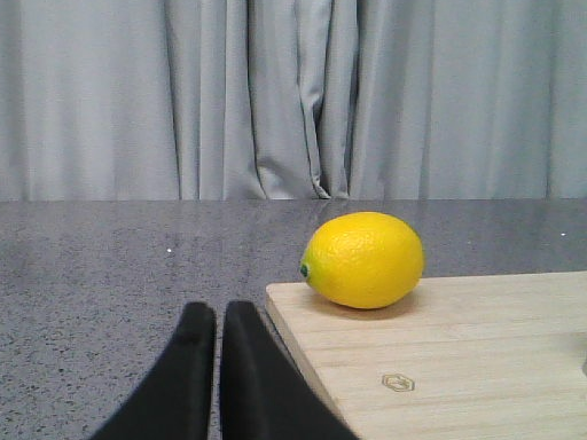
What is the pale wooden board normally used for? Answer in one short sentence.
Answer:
It is normally used as a surface for cutting food.
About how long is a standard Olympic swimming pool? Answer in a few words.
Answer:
About 50 metres.
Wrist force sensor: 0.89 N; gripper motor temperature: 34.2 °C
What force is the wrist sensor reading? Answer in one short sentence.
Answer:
The wrist force sensor is reading 0.89 N.
Tell me the width of the lemon at <362, 260> in the real world. I need it in millimetres.
Answer:
78 mm
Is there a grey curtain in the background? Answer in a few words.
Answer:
Yes, there is.
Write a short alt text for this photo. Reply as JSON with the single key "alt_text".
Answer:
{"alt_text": "A yellow lemon resting on a pale wooden board on a dark speckled surface"}
Give the depth of the lemon at <362, 260> relative to the camera. I need it in millimetres.
Answer:
363 mm
